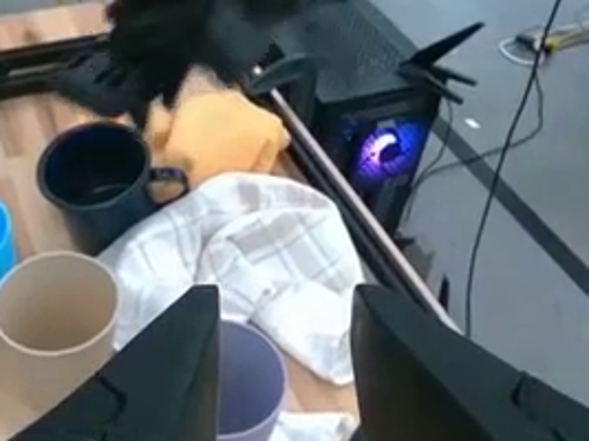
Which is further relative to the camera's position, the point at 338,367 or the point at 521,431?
the point at 338,367

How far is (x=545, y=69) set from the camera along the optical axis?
2.597 meters

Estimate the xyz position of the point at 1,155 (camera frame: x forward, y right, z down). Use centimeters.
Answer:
(76.2, -32.3, -7.1)

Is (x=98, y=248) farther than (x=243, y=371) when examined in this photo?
Yes

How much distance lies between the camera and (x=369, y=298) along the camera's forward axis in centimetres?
10.3

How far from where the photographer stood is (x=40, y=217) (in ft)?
2.316

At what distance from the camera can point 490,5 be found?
9.451 ft

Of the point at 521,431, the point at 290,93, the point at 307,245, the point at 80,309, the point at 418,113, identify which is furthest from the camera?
the point at 418,113

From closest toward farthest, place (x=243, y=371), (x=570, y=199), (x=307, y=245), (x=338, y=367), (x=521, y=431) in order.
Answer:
(x=521, y=431)
(x=243, y=371)
(x=338, y=367)
(x=307, y=245)
(x=570, y=199)

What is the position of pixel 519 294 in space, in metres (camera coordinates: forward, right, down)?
(1.856, 0.554, 0.182)

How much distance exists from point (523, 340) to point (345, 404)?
1.261m

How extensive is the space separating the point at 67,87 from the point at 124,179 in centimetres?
22.9

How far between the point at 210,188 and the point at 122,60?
0.749 feet

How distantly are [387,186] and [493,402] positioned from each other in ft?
4.500

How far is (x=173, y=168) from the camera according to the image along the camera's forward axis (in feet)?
2.145

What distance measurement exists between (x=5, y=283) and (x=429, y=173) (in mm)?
1776

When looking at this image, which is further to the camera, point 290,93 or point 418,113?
point 418,113

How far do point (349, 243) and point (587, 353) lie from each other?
1.272 meters

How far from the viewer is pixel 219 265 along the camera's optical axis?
0.652 metres

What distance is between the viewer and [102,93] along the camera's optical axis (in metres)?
0.440

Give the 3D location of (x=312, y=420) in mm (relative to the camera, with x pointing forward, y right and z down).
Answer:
(578, 12, 157)

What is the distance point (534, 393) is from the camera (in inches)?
2.95

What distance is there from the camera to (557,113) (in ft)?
7.949
